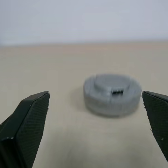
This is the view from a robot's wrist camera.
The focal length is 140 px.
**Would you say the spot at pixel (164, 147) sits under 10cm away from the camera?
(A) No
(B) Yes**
B

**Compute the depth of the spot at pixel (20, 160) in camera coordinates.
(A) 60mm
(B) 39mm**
A

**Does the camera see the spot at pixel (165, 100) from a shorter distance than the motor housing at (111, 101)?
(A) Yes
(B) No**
A

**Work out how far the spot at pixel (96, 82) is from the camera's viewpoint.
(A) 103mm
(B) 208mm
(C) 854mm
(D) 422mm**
B

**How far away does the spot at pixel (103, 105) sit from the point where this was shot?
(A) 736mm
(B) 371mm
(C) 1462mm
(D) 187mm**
D

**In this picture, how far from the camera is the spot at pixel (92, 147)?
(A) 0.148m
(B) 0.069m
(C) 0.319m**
A

